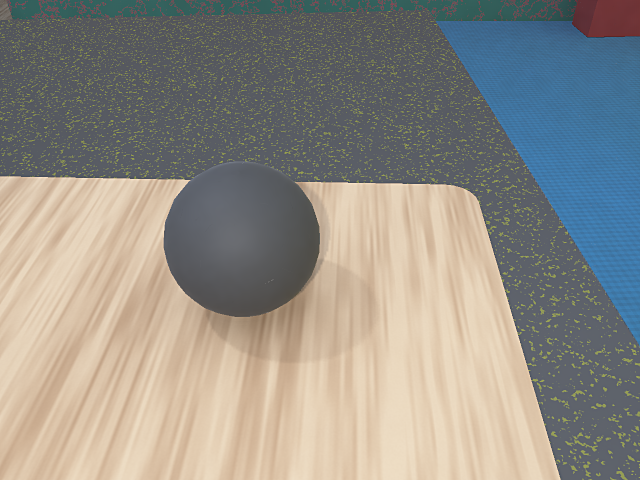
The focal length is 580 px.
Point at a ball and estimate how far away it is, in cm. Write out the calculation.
Pixel: (241, 239)
Edge pixels: (164, 239), (319, 239)
Span in pixels = 319 - 164 = 155 px
Physical span ~ 5.3 cm
Distance = focal length * physical span / span in pixels = 580 * 5.3 / 155 = 19.8 cm
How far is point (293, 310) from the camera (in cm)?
22.3
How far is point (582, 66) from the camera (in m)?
2.581
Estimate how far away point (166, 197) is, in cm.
28.6
